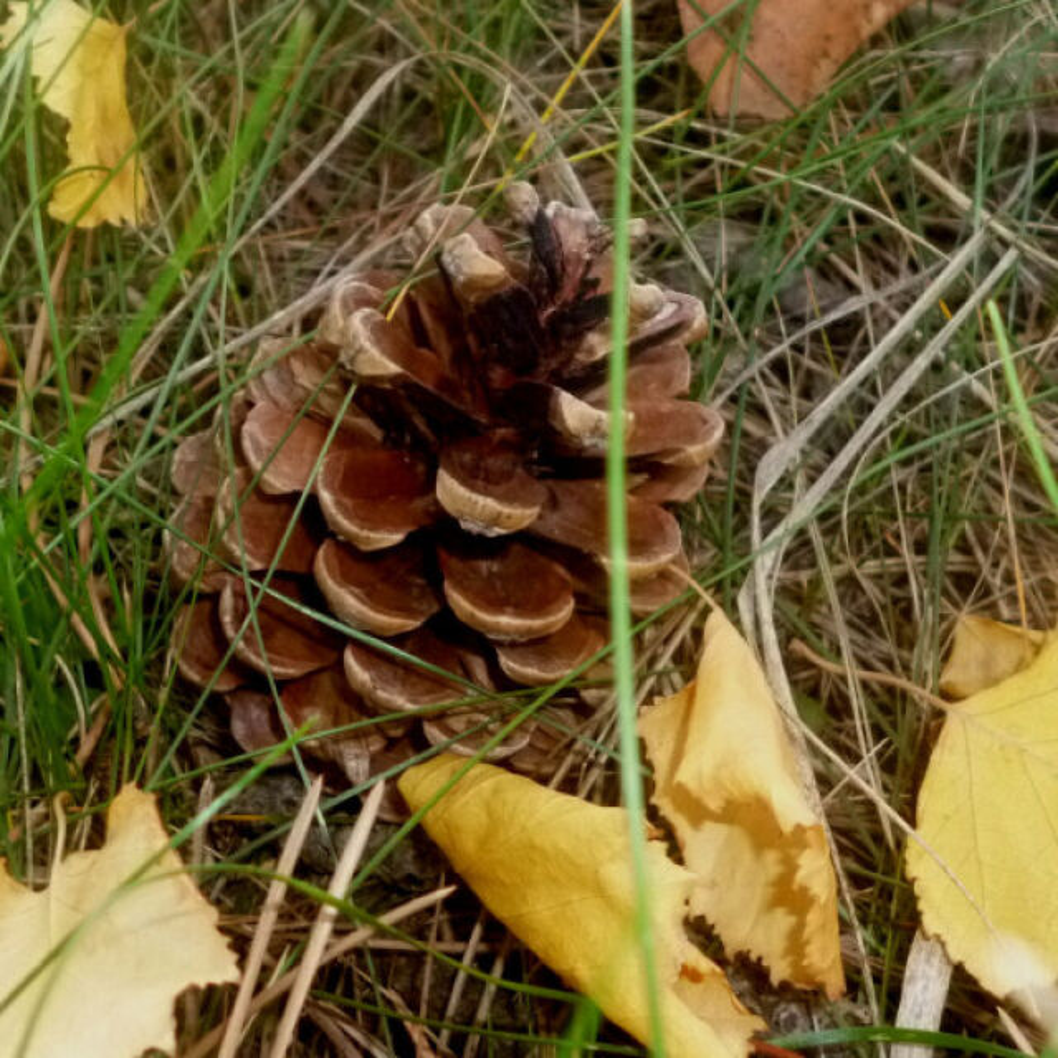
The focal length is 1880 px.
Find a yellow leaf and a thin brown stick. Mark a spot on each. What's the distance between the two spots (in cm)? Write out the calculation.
Yellow leaf: pixel (746, 815), depth ≈ 19.8 cm
Thin brown stick: pixel (326, 919), depth ≈ 18.4 cm
Offset in the image plane ≈ 4.3 cm
Depth offset = 19.8 - 18.4 = 1.4 cm
Distance = sqrt(offset in the image plane^2 + depth offset^2) = sqrt(4.3^2 + 1.4^2) = 4.5 cm
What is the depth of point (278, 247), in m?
0.250
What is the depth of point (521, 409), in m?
0.207
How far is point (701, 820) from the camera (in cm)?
20.1
